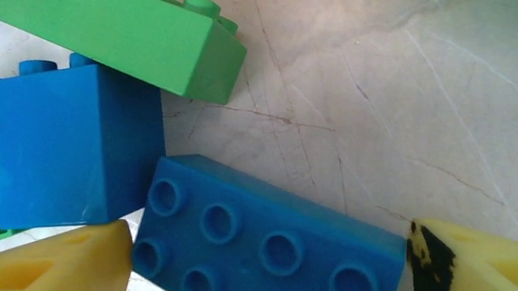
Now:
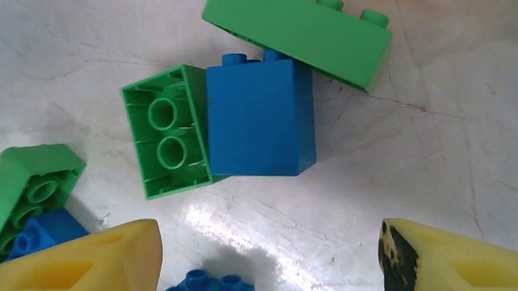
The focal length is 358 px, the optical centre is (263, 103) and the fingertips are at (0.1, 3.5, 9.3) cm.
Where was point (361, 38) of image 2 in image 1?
[175, 31]
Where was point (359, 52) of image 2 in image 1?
[172, 49]
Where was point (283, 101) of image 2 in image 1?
[84, 120]
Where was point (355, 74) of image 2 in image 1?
[169, 78]
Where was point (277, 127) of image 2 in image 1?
[76, 156]
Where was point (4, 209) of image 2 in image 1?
out of view
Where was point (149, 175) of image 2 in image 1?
out of view
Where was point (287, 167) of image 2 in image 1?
[88, 212]
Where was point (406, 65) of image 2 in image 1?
[266, 68]
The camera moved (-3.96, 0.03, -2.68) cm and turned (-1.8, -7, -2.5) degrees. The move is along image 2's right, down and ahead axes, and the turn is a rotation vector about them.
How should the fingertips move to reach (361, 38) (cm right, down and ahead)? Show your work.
In image 1: (175, 31)
Lens distortion: small
Without the rotation = (175, 31) rotated by (1.8, 7, 2.5) degrees = (223, 18)
Parallax in x = 223 − 361 = -138 px
Pixels from centre = 223 − 263 = -40 px
Depth = (focal length × move right − pixels from centre × move ahead) ÷ parallax = (358 × (-3.96) − (-40) × (-2.68)) ÷ (-138) = (-1417.68 − 107.2) ÷ (-138) = -1524.88 ÷ (-138) = 11.0 cm
Right of the camera = (x − centre x) × depth ÷ focal length = (361 − 263) × 11.0 ÷ 358 = 3.0 cm
Down from the camera = (y − centre y) × depth ÷ focal length = (38 − 103) × 11.0 ÷ 358 = -2.0 cm
Offset = (right, down, depth) − fingertips = (3.0, -2.0, 11.0) − (0.1, 3.5, 9.3) = (2.9, -5.5, 1.7) cm
Between the fingers? no
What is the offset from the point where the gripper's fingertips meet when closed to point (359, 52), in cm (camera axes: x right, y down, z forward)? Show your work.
In image 1: (172, 49)
Lens distortion: small
Without the rotation = (172, 49) rotated by (1.8, 7, 2.5) degrees = (220, 36)
Parallax in x = 220 − 359 = -139 px
Pixels from centre = 220 − 263 = -43 px
Depth = (focal length × move right − pixels from centre × move ahead) ÷ parallax = (358 × (-3.96) − (-43) × (-2.68)) ÷ (-139) = (-1417.68 − 115.24) ÷ (-139) = -1532.92 ÷ (-139) = 11.0 cm
Right of the camera = (x − centre x) × depth ÷ focal length = (359 − 263) × 11.0 ÷ 358 = 2.9 cm
Down from the camera = (y − centre y) × depth ÷ focal length = (52 − 103) × 11.0 ÷ 358 = -1.6 cm
Offset = (right, down, depth) − fingertips = (2.9, -1.6, 11.0) − (0.1, 3.5, 9.3) = (2.8, -5.1, 1.7) cm
Between the fingers? no
